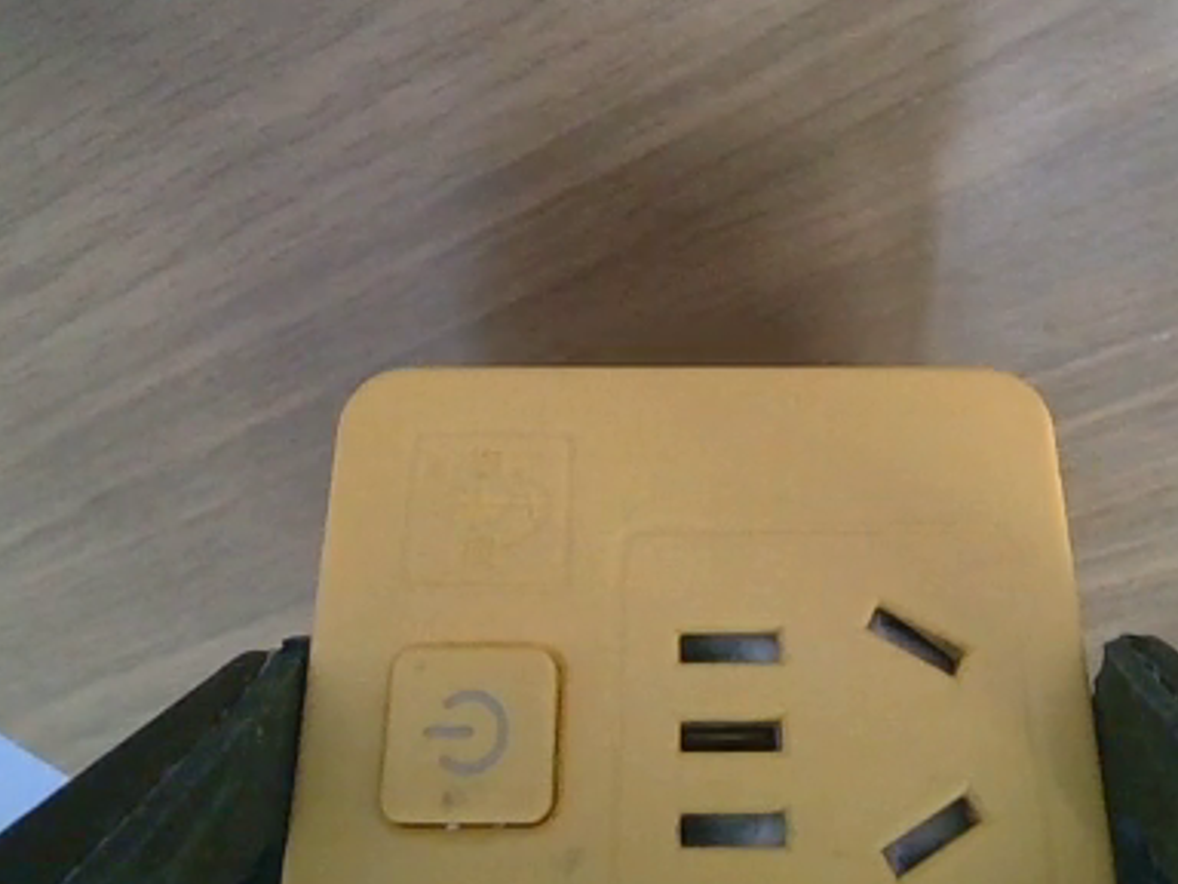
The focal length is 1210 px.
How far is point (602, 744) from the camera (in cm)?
8.6
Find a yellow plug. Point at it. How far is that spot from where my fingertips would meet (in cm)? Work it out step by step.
Where the fingertips would meet: at (704, 718), depth ≈ 9.5 cm
Yellow plug: at (694, 704), depth ≈ 8.8 cm
Ahead = object depth − fingertip depth = 8.8 − 9.5 = -0.7 cm
Right of the fingertips ≈ -0.1 cm
Down from the fingertips ≈ -0.4 cm
Total distance = √(ahead² + right² + down²) = √((-0.7)² + (-0.1)² + (-0.4)²) = 0.8 cm
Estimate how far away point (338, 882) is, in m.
0.082
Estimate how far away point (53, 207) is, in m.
0.127
